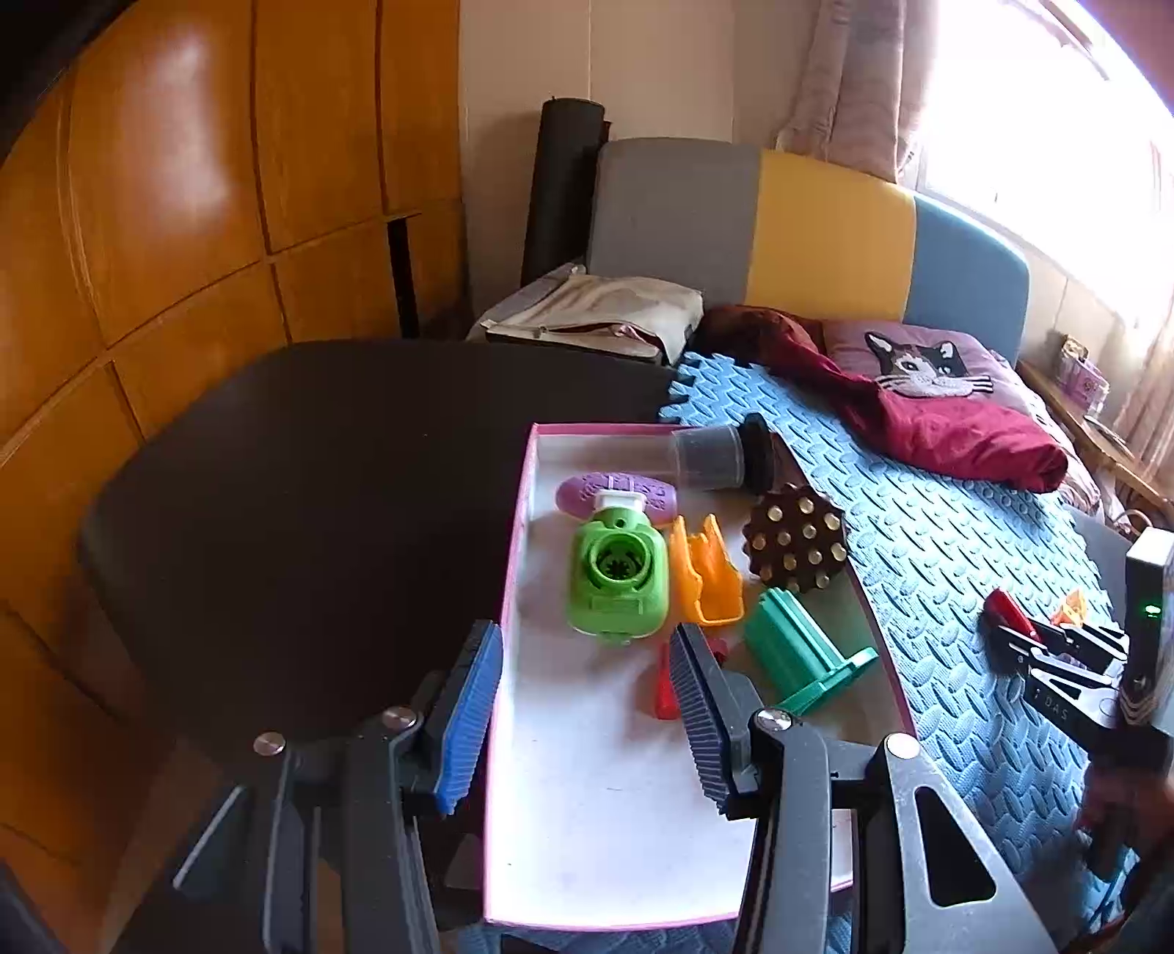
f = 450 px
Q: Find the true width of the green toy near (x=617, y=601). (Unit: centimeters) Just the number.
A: 4.6
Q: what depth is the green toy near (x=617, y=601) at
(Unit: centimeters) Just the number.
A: 20.3
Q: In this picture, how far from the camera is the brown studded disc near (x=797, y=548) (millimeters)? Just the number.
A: 231
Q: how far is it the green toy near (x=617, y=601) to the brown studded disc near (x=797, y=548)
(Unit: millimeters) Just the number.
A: 110
